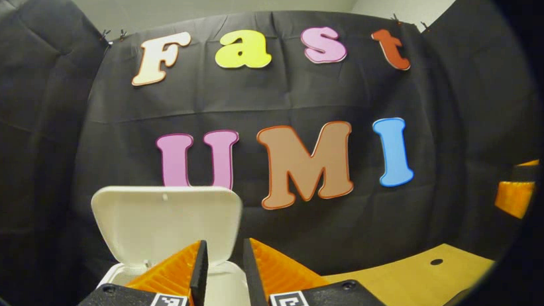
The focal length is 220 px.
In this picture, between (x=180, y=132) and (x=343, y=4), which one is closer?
(x=180, y=132)

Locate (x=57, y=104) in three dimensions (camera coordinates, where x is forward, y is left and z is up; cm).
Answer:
(43.2, 75.9, 18.8)

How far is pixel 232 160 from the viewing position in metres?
0.681

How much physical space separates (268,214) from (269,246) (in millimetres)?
137

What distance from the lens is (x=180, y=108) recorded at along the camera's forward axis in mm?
698

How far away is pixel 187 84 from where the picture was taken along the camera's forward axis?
2.339 ft

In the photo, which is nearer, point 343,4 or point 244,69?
point 244,69

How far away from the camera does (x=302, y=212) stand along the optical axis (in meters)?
0.671

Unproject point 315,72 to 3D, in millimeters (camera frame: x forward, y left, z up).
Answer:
(719, -174, 332)

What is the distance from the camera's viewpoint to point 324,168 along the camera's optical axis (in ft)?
2.213

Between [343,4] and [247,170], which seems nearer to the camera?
[247,170]

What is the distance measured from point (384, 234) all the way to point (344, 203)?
0.800ft

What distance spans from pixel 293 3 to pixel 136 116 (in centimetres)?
179.6

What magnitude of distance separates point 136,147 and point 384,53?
43.10 inches

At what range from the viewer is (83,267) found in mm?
506

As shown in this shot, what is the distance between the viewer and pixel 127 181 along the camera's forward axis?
657 millimetres

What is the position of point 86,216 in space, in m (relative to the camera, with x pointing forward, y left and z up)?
(0.568, 0.730, -0.325)

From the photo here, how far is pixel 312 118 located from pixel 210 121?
0.351 meters

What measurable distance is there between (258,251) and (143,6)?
2167mm

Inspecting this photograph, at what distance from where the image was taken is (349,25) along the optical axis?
71.8 cm

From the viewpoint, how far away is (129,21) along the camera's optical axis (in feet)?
4.239
